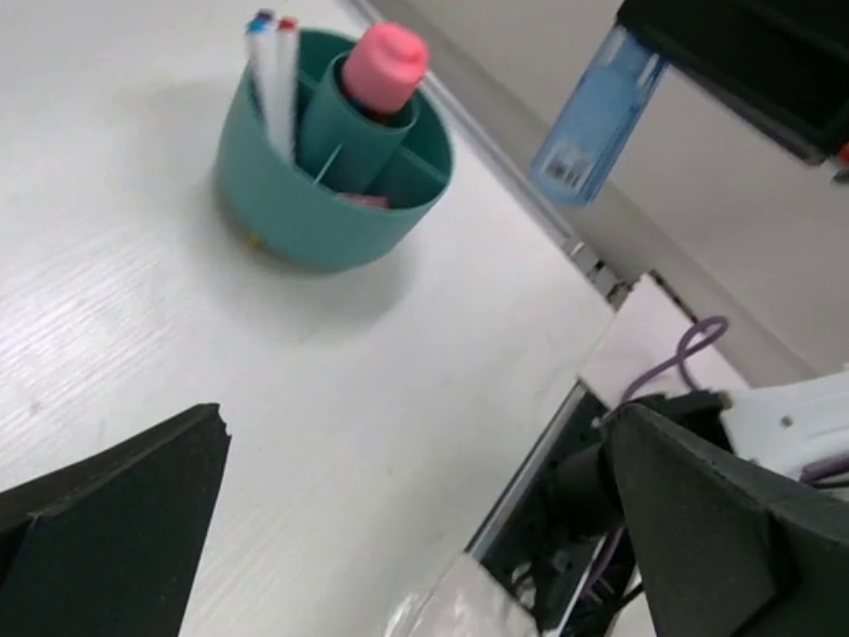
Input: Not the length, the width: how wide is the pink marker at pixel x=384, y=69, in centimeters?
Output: 4.2
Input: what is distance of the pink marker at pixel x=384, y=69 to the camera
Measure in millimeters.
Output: 366
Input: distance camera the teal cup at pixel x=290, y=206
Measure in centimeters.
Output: 39.3
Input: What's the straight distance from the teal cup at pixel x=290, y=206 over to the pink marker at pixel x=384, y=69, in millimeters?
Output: 97
